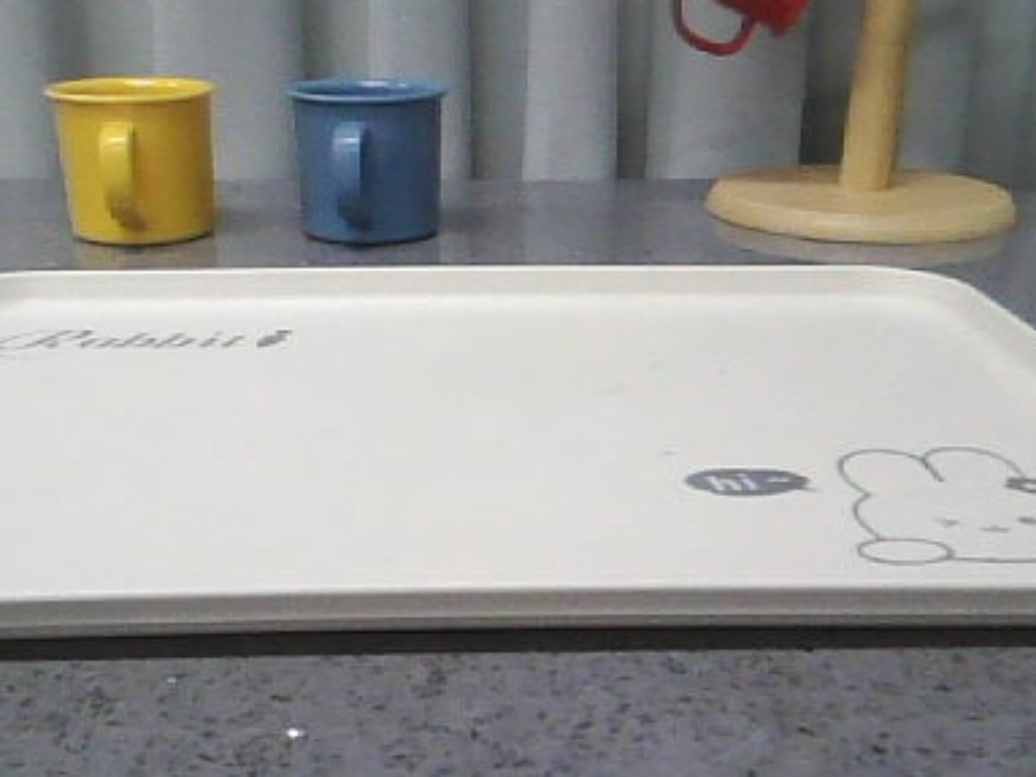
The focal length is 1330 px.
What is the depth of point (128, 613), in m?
0.266
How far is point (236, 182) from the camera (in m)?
0.777
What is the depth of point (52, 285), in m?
0.504
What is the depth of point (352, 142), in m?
0.586
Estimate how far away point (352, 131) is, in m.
0.589
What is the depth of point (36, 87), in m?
0.765
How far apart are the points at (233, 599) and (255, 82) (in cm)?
56.9
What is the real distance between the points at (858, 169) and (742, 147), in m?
0.116
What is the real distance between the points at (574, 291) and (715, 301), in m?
0.054
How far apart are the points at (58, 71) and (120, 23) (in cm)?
6.4
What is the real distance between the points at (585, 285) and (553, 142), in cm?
28.9
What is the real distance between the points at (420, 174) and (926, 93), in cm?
33.2
